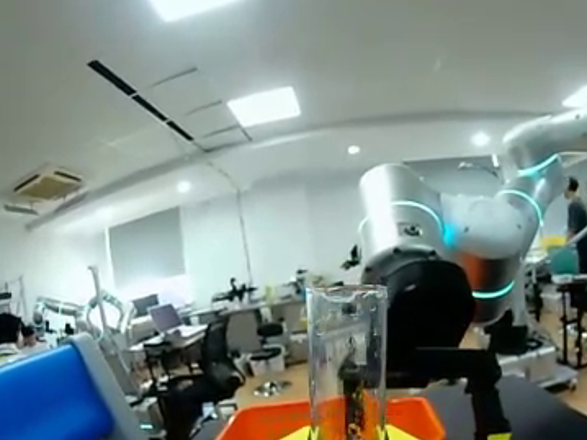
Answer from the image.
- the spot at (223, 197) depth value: 550.4 centimetres
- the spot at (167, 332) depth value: 233.0 centimetres
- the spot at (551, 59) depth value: 225.0 centimetres
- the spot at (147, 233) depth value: 567.3 centimetres
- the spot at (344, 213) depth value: 518.2 centimetres
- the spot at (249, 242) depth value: 533.9 centimetres
